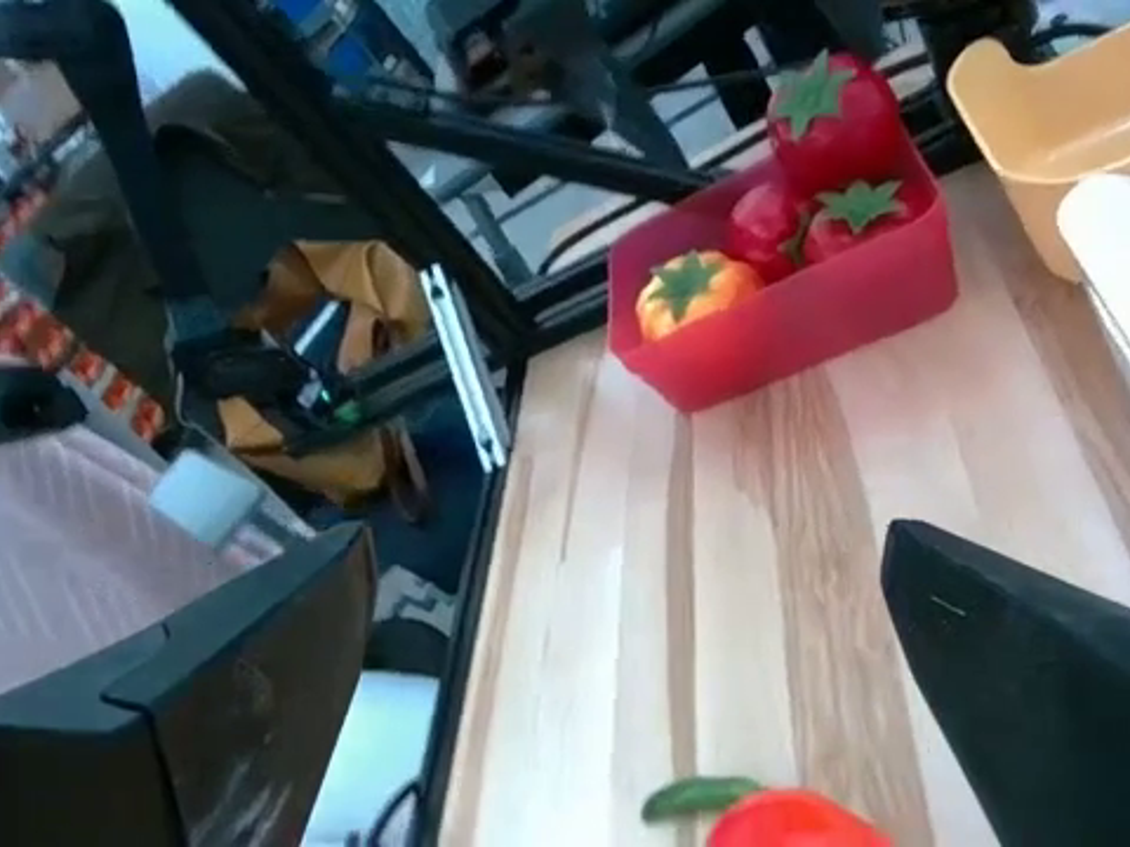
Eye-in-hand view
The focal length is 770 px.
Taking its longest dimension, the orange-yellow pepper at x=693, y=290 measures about 6.6 centimeters.
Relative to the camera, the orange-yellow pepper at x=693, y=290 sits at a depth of 43.3 centimeters.
